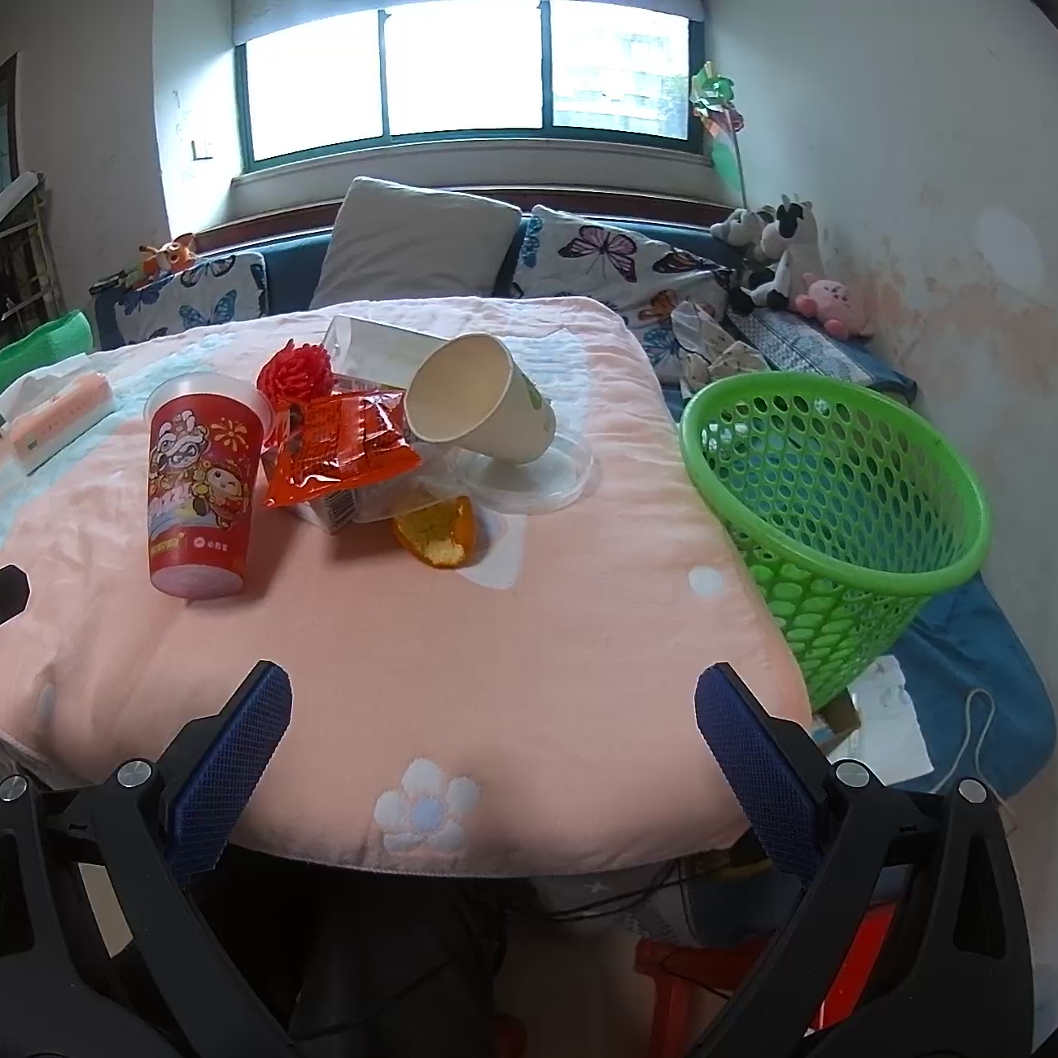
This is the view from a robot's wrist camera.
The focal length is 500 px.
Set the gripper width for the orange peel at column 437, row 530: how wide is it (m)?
Approximately 0.043 m.

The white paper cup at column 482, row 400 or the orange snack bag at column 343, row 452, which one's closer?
The orange snack bag.

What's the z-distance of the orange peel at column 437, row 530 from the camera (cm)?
The orange peel at column 437, row 530 sits about 27.9 cm away.

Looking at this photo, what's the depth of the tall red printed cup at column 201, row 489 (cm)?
Maybe 23.7 cm.

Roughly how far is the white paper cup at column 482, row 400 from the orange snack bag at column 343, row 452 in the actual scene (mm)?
Around 90 mm.

